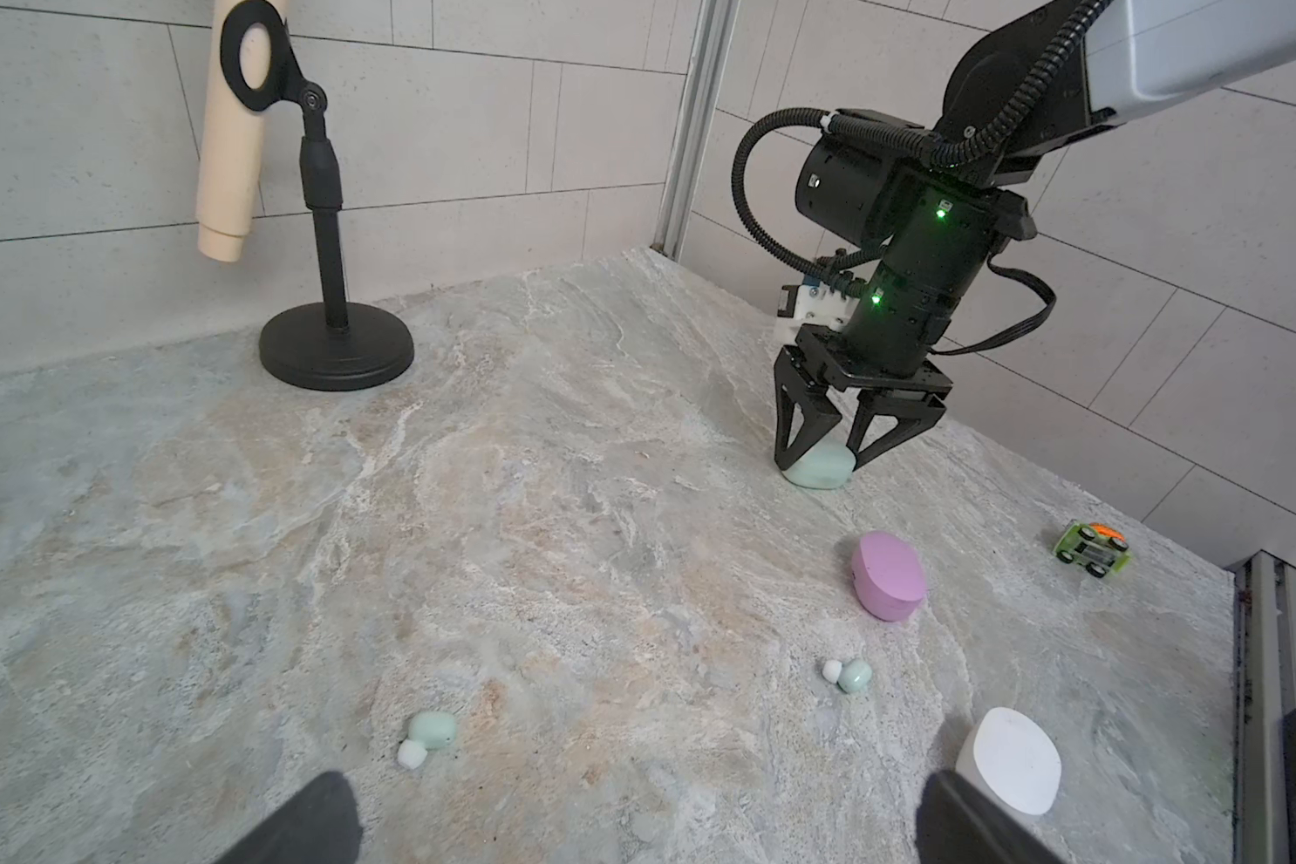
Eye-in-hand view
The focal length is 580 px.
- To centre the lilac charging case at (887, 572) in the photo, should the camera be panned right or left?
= right
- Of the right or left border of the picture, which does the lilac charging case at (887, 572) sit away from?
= left
